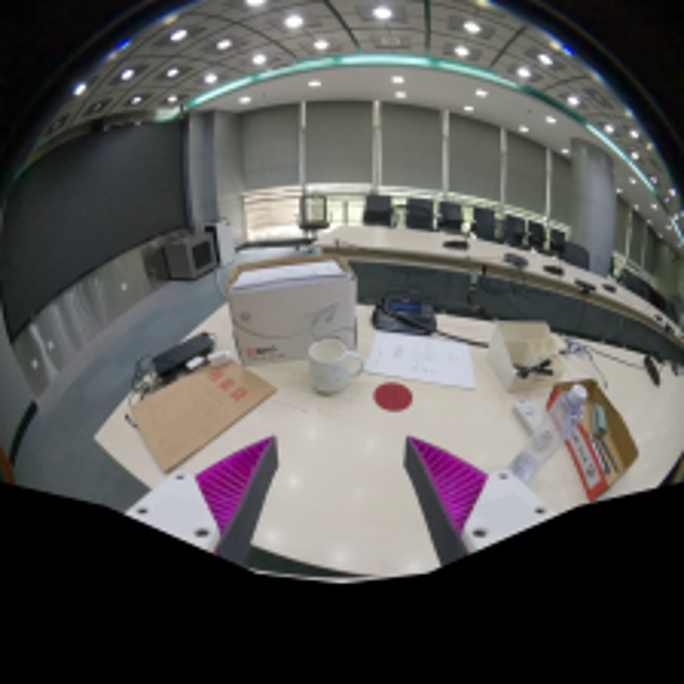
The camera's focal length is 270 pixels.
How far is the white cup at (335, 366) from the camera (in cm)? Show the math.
Physical span ≈ 11.3 cm
Edges: (335, 340), (335, 389)
Span in the image = 389 - 340 = 49 px
Depth = focal length × physical span / span in the image = 270 × 11.3 / 49 = 62.3 cm
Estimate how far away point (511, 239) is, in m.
4.306
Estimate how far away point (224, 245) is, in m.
3.811
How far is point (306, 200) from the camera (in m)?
4.413
